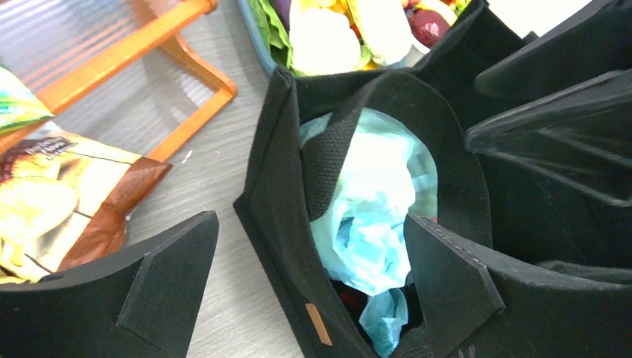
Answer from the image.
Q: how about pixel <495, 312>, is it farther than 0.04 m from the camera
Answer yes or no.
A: yes
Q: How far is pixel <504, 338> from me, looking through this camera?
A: around 0.072 m
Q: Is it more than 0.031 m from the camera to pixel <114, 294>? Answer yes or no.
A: yes
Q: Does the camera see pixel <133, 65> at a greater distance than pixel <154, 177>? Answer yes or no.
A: yes
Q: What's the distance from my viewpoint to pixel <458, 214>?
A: around 0.240 m
